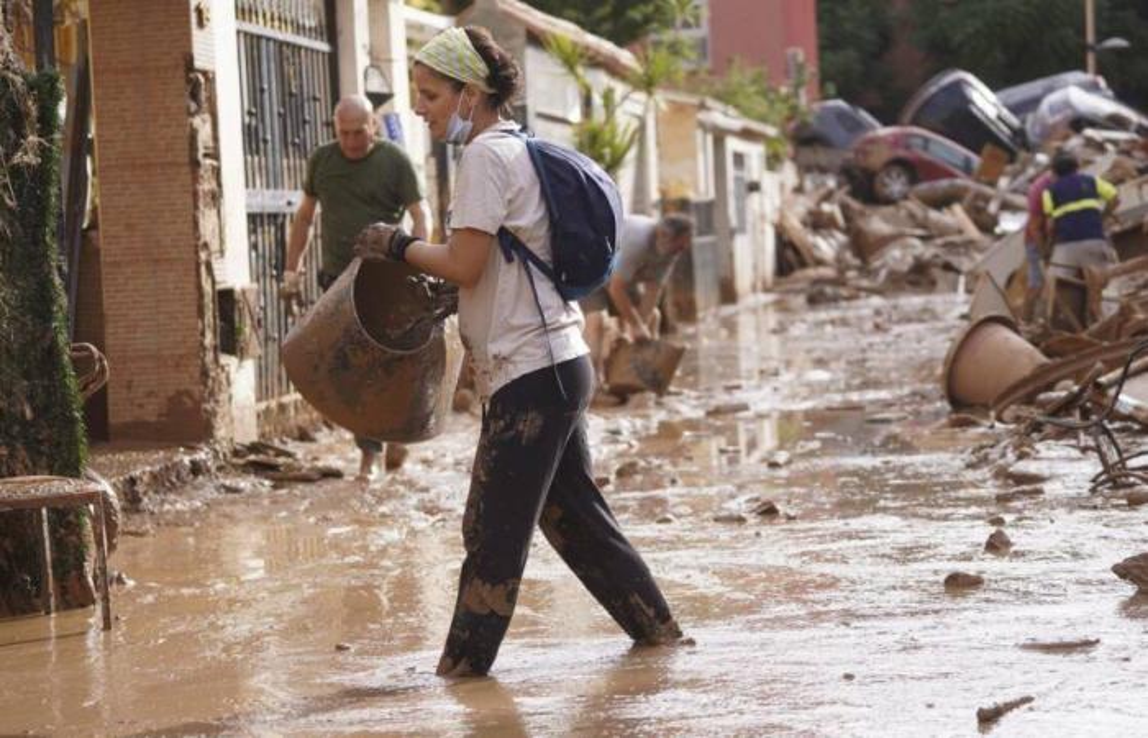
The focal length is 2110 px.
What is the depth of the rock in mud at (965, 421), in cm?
1296.1
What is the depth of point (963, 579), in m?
7.051
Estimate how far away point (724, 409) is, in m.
14.953
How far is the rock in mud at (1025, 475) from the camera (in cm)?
1017.2
